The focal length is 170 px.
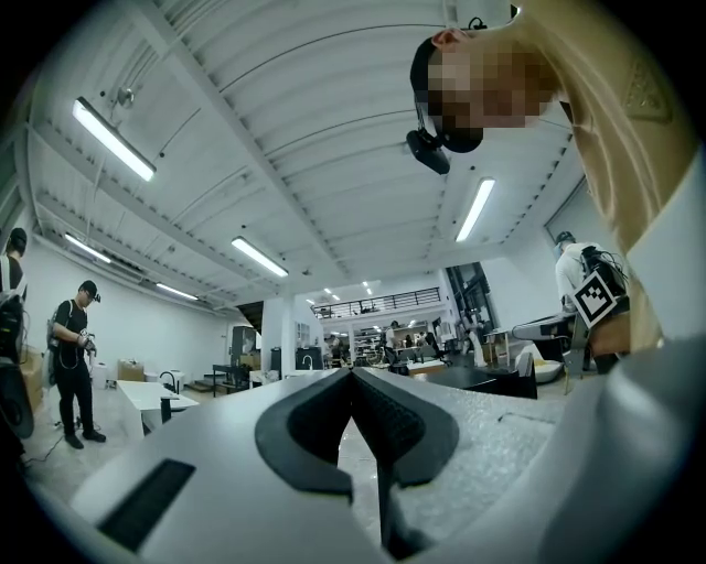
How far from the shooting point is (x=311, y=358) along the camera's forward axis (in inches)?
117.85

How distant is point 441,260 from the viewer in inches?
117.89

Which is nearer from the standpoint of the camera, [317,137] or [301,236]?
[317,137]

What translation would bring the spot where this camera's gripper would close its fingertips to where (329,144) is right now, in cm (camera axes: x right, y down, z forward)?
(-20.2, -124.4, 107.8)

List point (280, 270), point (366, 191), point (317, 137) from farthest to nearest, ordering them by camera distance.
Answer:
1. point (280, 270)
2. point (366, 191)
3. point (317, 137)

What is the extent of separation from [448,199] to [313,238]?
176.7cm

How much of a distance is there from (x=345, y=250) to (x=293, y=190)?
1295mm

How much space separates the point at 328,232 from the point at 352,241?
0.415 m

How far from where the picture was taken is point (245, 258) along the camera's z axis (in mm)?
2430

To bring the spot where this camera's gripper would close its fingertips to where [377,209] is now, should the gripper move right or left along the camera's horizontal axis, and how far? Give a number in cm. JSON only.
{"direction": "right", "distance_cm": 31.5}

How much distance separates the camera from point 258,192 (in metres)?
1.469

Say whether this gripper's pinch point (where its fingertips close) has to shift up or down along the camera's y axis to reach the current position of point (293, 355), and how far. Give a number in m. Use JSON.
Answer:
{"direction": "down", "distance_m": 1.401}

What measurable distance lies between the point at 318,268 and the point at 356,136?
2197mm

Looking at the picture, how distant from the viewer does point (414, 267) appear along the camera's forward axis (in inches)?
121.96

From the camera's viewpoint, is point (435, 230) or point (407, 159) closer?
point (407, 159)

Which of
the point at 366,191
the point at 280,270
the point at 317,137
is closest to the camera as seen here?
the point at 317,137

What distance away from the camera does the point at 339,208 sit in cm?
188.0

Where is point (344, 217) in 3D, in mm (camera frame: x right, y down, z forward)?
(-89, -819, 2016)

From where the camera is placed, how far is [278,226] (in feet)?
6.404

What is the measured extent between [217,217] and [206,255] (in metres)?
0.766

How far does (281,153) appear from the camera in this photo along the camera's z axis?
118.4cm

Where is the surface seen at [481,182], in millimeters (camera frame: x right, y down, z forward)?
(1284, -993, 1249)

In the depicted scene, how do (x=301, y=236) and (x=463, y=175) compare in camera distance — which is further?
(x=301, y=236)

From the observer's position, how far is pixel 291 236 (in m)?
2.153

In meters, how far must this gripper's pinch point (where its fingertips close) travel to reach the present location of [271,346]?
3.868

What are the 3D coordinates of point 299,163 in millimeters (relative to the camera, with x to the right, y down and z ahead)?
(-482, -1100, 1307)

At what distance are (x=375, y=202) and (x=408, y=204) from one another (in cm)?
43.3
